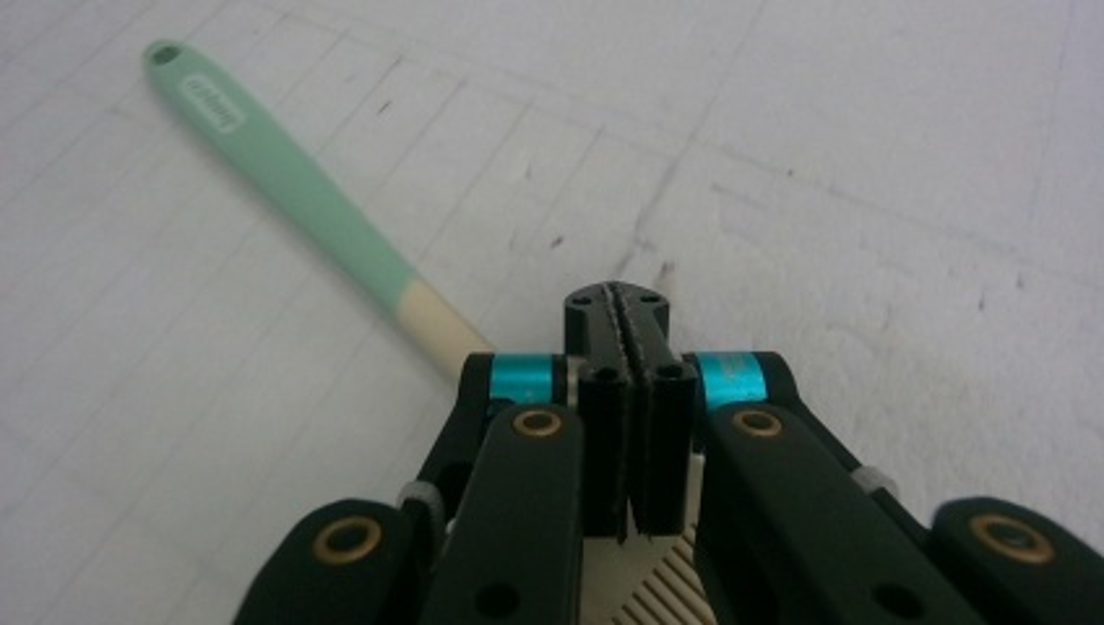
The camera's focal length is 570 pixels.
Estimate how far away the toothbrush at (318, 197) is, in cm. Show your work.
Real size ≈ 1.3 cm
Edge pixels: (293, 223), (333, 183)
Apparent size = √((333 - 293)² + (223 - 183)²) = 57 px
Depth = focal length · real size / apparent size = 570 · 1.3 / 57 = 13.0 cm
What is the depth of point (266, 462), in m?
0.106
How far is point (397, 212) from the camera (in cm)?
12.8
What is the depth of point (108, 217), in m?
0.131
